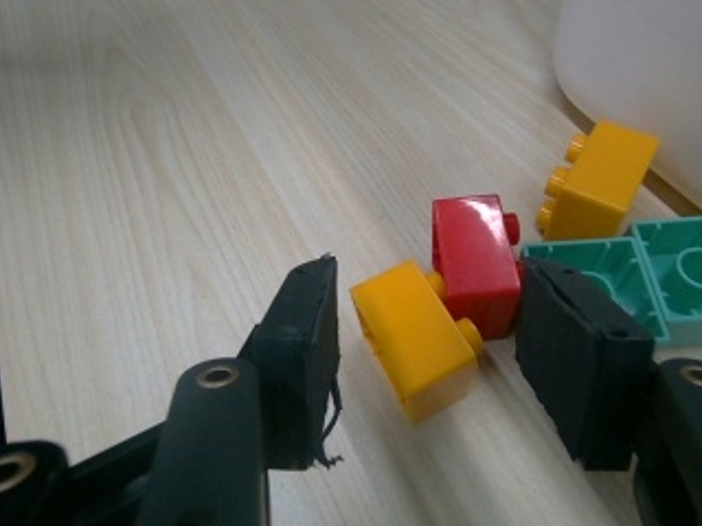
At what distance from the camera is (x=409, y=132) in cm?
19.2

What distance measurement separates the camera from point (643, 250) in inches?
4.85

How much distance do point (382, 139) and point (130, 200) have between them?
0.337ft

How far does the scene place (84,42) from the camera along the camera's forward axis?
259 millimetres

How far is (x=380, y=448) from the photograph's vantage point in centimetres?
13.1

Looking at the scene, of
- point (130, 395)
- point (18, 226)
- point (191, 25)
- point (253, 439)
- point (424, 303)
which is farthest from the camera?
point (191, 25)

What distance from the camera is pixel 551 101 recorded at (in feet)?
0.625

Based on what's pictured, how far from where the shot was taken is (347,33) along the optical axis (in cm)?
23.4

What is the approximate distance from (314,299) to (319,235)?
0.090 meters

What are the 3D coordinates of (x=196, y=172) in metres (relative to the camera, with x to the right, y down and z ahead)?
(-0.062, -0.037, 0.198)

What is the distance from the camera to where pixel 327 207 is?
0.179 metres

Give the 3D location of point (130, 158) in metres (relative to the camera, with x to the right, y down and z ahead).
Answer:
(-0.092, -0.044, 0.207)

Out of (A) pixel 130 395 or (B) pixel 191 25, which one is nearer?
(A) pixel 130 395

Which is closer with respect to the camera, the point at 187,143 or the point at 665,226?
the point at 665,226

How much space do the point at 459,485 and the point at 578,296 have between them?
2.71 inches

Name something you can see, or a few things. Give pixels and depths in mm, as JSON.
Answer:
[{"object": "red brick", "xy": [470, 257], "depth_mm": 122}, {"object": "upturned teal brick", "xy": [678, 272], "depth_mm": 122}, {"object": "yellow brick", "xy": [417, 334], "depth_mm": 114}]

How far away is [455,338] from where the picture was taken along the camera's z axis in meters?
0.112

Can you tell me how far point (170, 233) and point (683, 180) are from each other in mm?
177
